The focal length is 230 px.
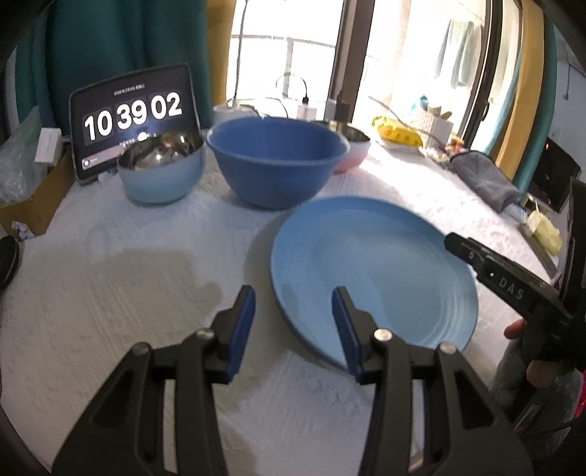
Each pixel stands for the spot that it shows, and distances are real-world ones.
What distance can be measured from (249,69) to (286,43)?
1.325 feet

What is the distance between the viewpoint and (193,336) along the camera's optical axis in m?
0.074

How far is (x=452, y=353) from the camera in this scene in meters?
0.059

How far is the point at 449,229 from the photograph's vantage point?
0.289 metres

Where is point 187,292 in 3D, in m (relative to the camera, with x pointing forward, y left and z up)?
(0.174, 0.089, -0.048)

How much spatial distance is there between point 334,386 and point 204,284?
0.136 meters

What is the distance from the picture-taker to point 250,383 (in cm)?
13.0

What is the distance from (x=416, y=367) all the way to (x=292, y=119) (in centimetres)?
31.9

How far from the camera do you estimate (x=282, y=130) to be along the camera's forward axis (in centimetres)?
29.7

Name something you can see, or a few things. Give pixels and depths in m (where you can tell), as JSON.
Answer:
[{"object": "large light blue plate", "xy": [374, 271], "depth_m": 0.204}, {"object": "tablet clock", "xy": [134, 117], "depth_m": 0.279}, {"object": "big dark blue bowl", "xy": [277, 159]}, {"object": "light blue steel-lined bowl", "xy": [161, 168], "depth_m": 0.196}]

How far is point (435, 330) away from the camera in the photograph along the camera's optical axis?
153 millimetres

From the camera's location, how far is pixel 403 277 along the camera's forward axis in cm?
19.9

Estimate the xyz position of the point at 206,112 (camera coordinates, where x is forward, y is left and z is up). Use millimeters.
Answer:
(393, 177, 258)

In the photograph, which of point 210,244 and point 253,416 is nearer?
point 253,416

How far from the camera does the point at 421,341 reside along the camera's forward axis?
147mm

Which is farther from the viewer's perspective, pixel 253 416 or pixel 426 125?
pixel 426 125

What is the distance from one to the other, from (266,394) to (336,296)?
9.0 centimetres

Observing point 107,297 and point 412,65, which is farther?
point 412,65
